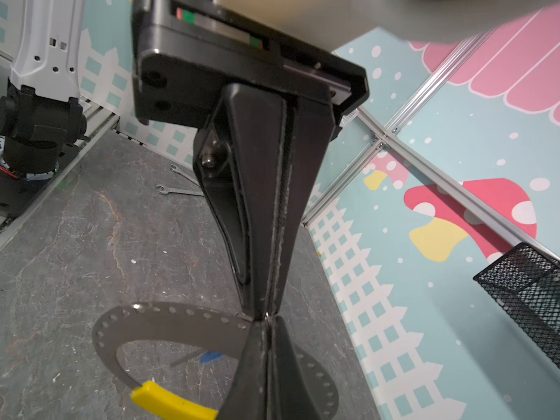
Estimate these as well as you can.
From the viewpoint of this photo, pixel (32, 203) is 13.5 inches away.
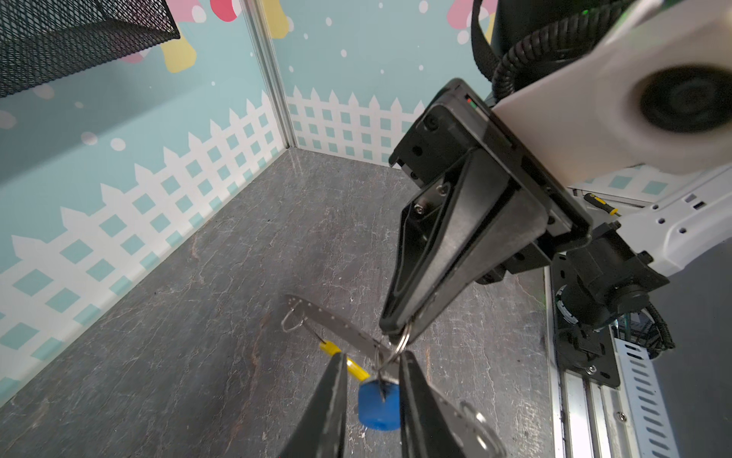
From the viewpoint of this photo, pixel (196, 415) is 13.5 inches away.
